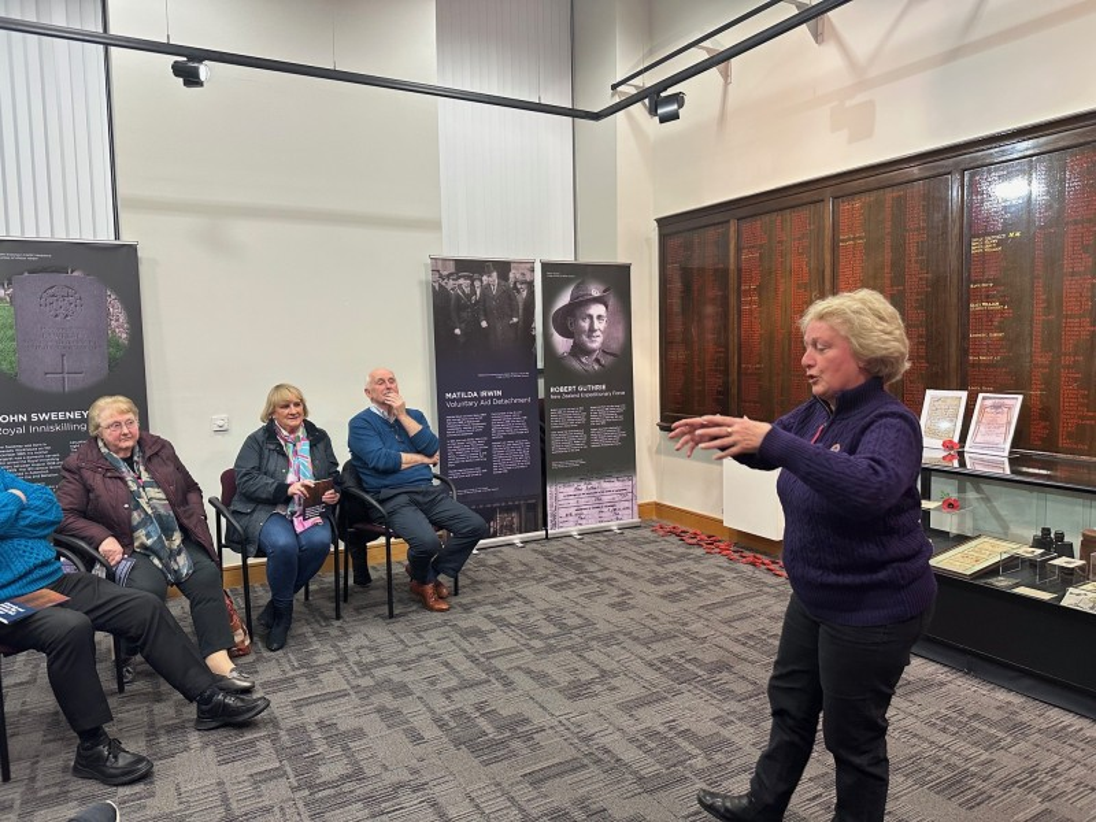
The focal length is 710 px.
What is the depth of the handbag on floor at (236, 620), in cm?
338.3
